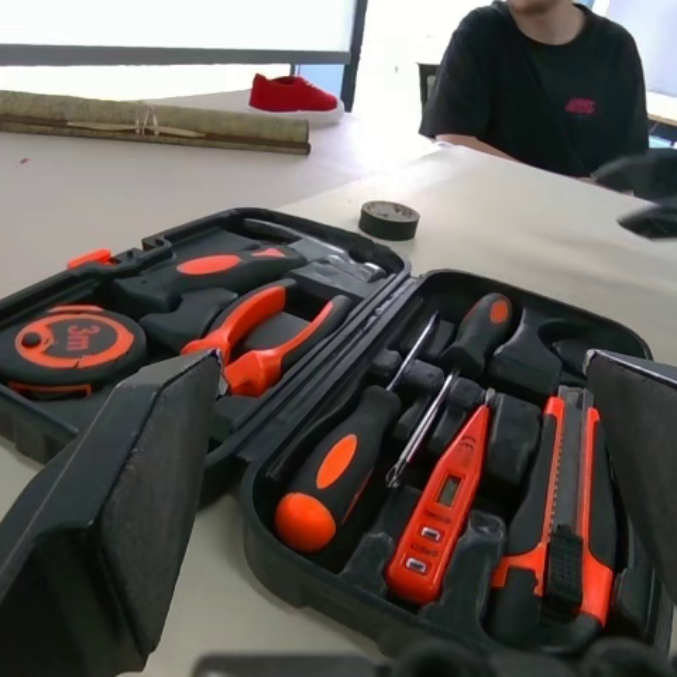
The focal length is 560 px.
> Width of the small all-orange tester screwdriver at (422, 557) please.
1.8 centimeters
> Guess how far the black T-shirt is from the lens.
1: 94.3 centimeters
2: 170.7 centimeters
1: 94.3 centimeters
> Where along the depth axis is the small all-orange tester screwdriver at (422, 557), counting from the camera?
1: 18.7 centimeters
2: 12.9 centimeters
1: 18.7 centimeters
